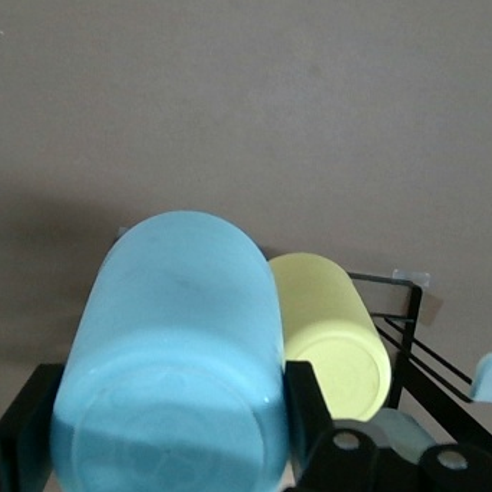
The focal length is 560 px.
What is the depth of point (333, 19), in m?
0.404
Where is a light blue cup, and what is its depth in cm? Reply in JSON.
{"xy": [169, 415], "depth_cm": 12.3}
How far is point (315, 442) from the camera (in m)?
0.116
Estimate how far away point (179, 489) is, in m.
0.126
